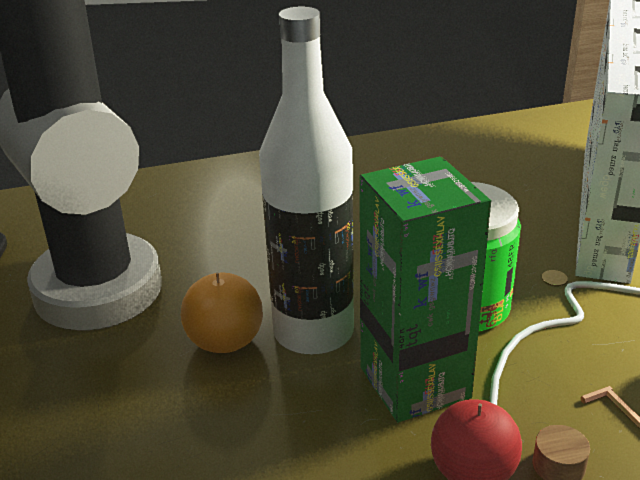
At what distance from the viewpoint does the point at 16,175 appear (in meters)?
2.522

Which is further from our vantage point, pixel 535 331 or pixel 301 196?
pixel 535 331

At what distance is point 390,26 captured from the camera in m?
3.504

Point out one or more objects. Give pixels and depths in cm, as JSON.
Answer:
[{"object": "box", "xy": [421, 284], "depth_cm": 60.9}]

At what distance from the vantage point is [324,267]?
27.66 inches

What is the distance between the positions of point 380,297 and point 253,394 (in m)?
0.151

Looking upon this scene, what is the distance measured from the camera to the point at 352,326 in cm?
77.1

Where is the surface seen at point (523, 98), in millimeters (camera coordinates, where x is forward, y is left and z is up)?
(2869, -700, 487)

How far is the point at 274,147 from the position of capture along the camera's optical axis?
65.6cm

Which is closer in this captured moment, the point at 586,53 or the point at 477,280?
the point at 477,280

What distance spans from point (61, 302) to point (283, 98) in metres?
0.298

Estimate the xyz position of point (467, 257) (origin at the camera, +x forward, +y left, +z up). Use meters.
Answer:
(0.613, -0.108, -0.013)

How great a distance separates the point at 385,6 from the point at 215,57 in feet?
2.933

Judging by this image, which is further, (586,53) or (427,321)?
(586,53)

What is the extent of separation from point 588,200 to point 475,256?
0.748 feet

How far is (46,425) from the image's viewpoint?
0.690 m

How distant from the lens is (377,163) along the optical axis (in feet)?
3.435

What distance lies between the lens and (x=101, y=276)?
0.789 metres
